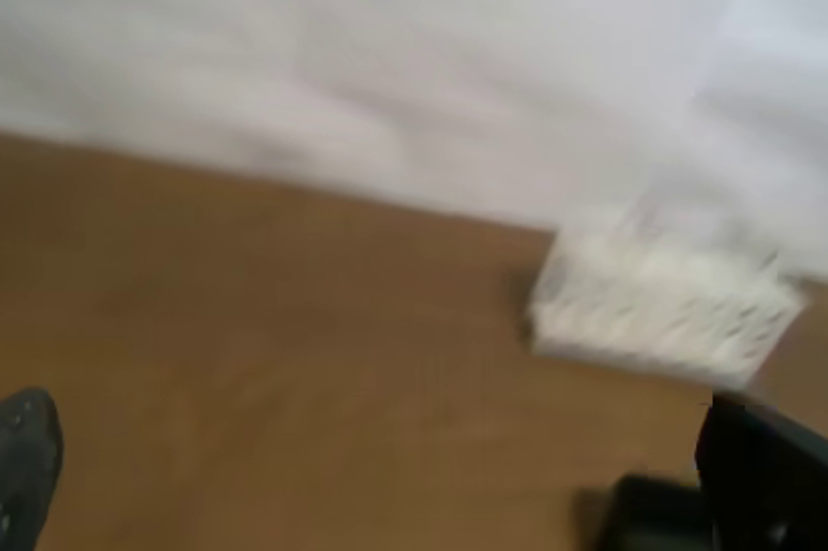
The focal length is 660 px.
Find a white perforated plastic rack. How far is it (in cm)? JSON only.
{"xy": [665, 298], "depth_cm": 48.6}
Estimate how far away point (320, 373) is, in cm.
45.9
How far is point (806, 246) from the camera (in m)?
0.681
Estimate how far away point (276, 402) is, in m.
0.431
